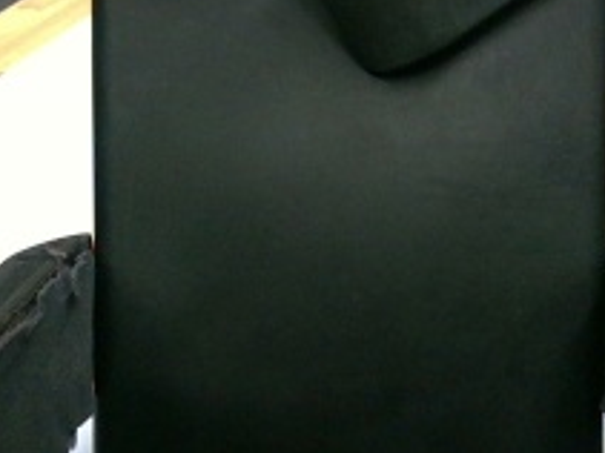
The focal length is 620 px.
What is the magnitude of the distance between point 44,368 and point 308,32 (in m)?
0.053

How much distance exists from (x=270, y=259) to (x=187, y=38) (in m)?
0.032

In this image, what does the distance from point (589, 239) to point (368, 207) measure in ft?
0.098

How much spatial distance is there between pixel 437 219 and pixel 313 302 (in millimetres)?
19

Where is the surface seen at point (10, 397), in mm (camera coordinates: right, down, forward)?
(-30, 18, 63)

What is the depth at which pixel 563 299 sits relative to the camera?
0.266 feet

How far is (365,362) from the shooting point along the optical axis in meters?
0.079

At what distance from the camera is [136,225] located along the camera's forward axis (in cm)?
8.1

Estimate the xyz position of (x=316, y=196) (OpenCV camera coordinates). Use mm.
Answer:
(2, -4, 80)

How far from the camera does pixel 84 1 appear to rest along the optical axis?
0.489 metres

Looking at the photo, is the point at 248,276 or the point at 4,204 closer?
the point at 248,276

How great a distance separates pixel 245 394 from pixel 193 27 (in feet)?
0.160

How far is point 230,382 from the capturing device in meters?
0.079

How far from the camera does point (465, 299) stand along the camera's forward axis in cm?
8.0

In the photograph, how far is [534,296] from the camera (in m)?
0.081

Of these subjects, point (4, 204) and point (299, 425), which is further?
point (4, 204)

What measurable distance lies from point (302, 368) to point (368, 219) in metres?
0.021

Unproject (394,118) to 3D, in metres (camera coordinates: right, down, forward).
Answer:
(0.012, -0.014, 0.081)

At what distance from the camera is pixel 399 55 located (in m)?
0.081

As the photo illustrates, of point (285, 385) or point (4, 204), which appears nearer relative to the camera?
point (285, 385)

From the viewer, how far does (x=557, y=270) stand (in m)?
0.081
